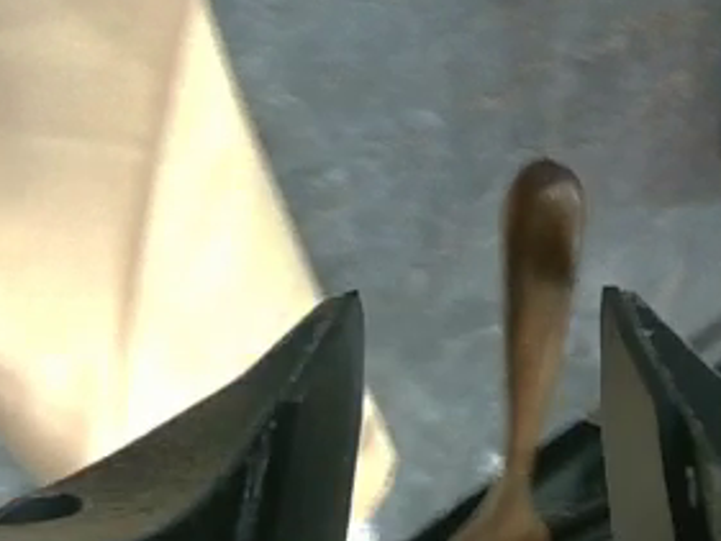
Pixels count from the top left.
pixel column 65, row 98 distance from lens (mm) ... 207
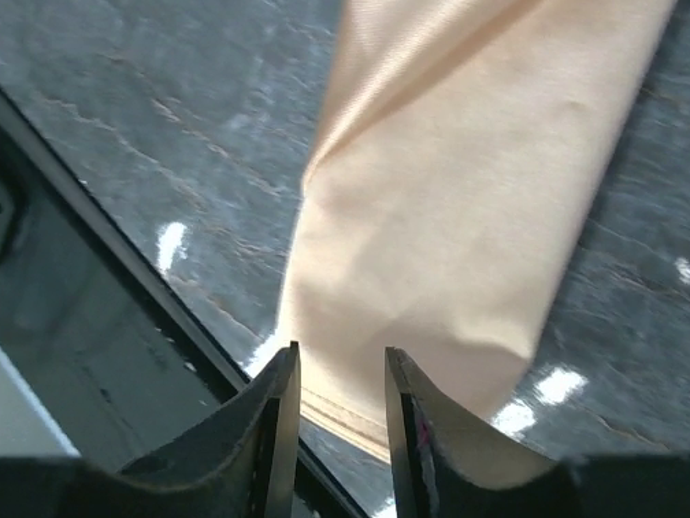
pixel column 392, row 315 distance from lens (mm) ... 187
